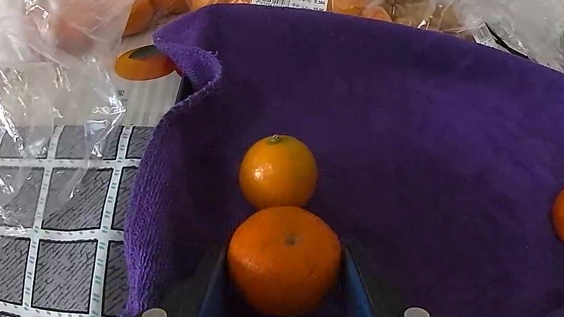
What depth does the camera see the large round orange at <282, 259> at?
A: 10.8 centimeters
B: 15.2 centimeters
A
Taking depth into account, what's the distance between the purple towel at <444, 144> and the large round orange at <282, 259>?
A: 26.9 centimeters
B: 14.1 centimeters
B
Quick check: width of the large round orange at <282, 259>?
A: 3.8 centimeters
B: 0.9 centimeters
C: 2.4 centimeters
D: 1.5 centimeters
A
